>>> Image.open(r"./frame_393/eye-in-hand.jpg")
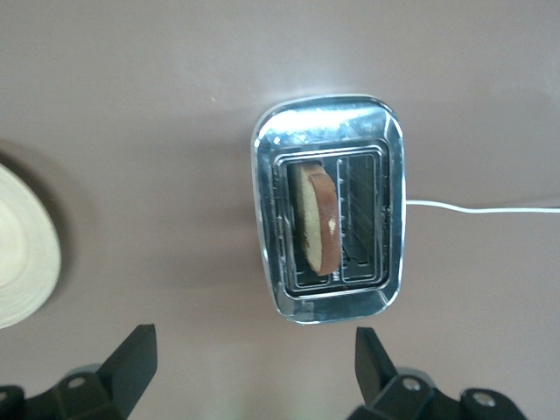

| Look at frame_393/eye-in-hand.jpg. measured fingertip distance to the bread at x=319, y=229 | 15.3 cm |
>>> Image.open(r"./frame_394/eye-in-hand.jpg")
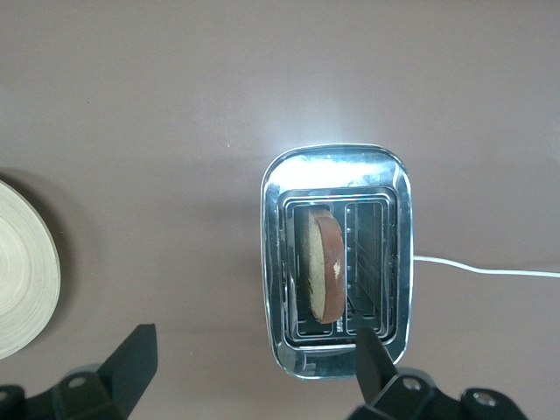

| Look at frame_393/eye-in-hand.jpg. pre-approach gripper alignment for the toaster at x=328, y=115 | right: 5.6 cm / up: 13.2 cm |
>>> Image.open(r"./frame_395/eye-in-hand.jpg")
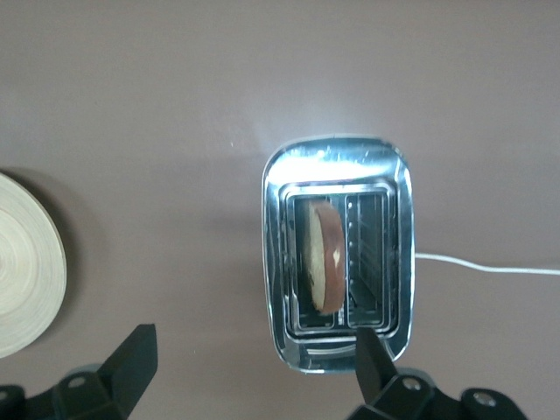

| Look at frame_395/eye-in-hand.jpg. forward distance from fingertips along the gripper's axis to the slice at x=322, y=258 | 13.6 cm |
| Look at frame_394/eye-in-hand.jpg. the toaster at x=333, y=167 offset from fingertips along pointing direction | 17.5 cm |
